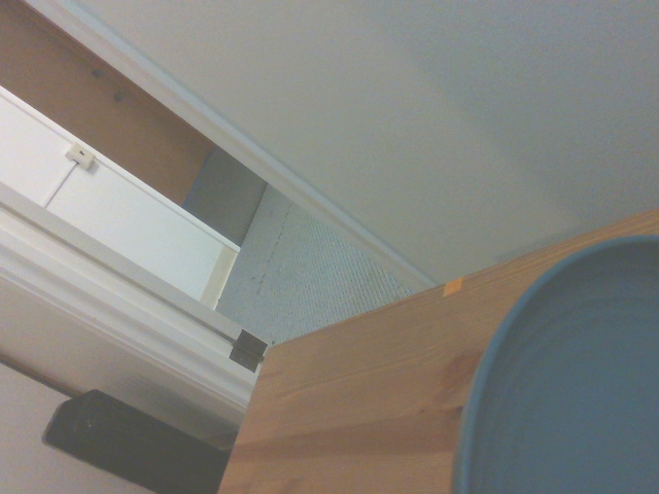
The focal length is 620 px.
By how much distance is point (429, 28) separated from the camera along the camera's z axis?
73.3 cm

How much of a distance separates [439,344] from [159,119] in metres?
6.184

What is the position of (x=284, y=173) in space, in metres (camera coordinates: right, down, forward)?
(-0.069, -0.133, 1.016)

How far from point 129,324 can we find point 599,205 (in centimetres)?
140.1

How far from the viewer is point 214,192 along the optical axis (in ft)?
18.410

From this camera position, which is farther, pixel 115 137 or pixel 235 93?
pixel 115 137

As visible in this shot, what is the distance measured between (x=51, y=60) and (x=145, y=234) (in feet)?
9.449

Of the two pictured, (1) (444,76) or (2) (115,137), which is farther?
(2) (115,137)

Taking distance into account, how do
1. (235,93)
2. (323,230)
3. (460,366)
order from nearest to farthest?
(460,366), (235,93), (323,230)

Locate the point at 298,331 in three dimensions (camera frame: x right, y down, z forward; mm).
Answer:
(-123, 332, 2668)

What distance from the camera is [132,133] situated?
598.4 centimetres

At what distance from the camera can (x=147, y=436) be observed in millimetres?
2016

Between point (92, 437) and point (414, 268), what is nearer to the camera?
point (414, 268)

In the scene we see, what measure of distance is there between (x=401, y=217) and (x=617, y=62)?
0.420 metres

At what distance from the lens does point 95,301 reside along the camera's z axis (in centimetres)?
181.8

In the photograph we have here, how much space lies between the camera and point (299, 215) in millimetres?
3498

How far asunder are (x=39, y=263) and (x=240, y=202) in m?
3.012

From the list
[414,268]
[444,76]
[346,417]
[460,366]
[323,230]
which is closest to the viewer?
[460,366]

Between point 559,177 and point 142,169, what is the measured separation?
5.453 m

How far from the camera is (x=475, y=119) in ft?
2.705

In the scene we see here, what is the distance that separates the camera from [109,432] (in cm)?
193.6

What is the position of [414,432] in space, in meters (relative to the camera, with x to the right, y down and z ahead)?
(0.073, 0.149, 0.523)

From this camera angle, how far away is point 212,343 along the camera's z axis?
206.4 cm
